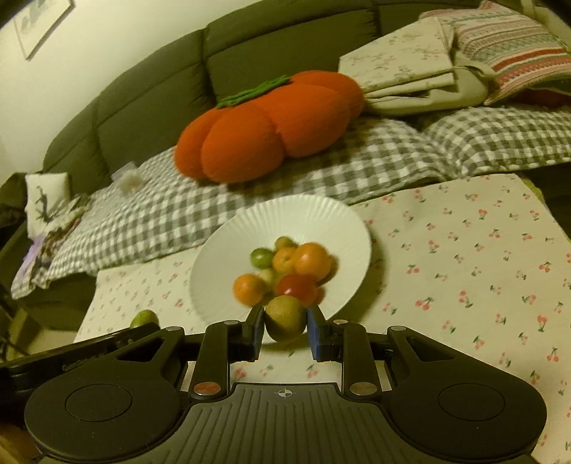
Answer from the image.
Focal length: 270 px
nearer the camera? the spot at pixel (81, 170) or the spot at pixel (454, 71) spot at pixel (454, 71)
What is the depth separation between the spot at pixel (445, 101) and the spot at pixel (116, 140), the farther of the two? Report lengths in millimetres. Digits only. 503
camera to the spot at pixel (156, 121) distance pls
Report lengths in millimetres. Digits only. 821
Depth of the spot at pixel (274, 162) from the viewer? Report lengths in millimetres. Digits only. 368
depth of the spot at pixel (329, 342)
Report lengths in millimetres. Digits only. 94
